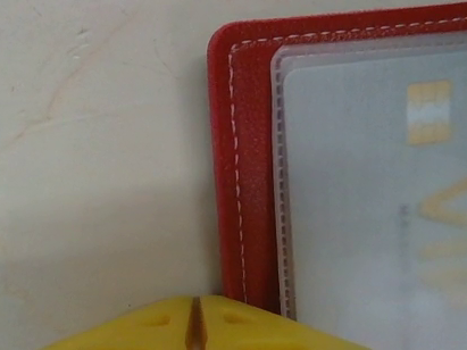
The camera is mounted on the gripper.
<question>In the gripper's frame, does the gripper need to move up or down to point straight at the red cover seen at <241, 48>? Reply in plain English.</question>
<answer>To aim directly at the red cover seen at <241, 48>, the end effector must shift, in its own frame, up.</answer>
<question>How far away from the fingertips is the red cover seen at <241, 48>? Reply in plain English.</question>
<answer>Measured at the fingertips, my distance to the red cover seen at <241, 48> is 0.06 m.</answer>
